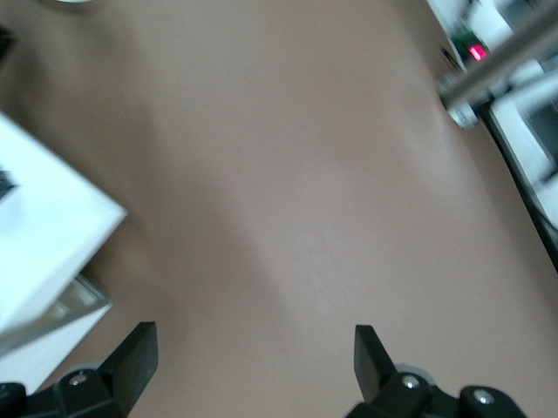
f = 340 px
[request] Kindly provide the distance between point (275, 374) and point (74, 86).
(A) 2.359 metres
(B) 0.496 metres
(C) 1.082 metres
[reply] (B) 0.496 metres
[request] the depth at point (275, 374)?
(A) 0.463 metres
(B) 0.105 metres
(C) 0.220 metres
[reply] (A) 0.463 metres
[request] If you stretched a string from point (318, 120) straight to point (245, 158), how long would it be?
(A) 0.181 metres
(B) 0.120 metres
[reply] (B) 0.120 metres
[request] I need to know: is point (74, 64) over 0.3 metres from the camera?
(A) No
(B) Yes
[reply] (B) Yes
